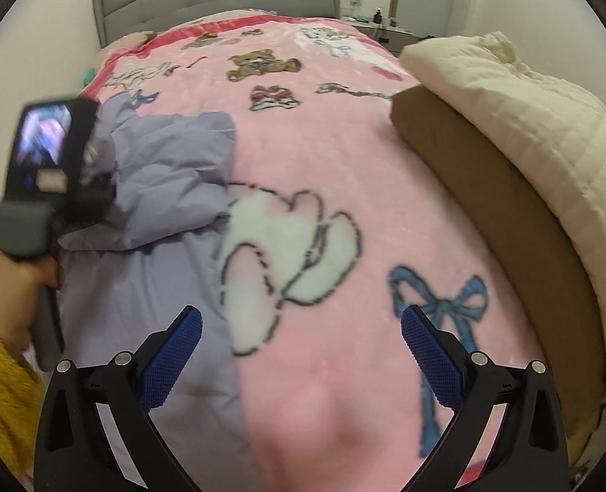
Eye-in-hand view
In this picture, how far from the camera is the spot at pixel (151, 82)? Answer in a sentence. The camera is 500 mm from the spot at pixel (151, 82).
Guess how far the spot at pixel (435, 195) is from the lens. Answer in a sentence. Its depth is about 290 mm.
How far back from the lens is the spot at pixel (315, 209)? Answer in a sentence. I'd say 278 mm.
I'd like the distance from the camera to the spot at pixel (280, 218). Tell me briefly. 272 mm, roughly.
Estimate the distance from the camera to the spot at pixel (414, 230). Tell me briefly. Close to 266 mm.
What's the length of the vector from the spot at pixel (414, 230) to the spot at pixel (280, 218)? Tell me briefly. Roughly 153 mm in a straight line.
Checking: how far is the spot at pixel (447, 111) from my camera right now? Tell me briefly. Around 226 mm.
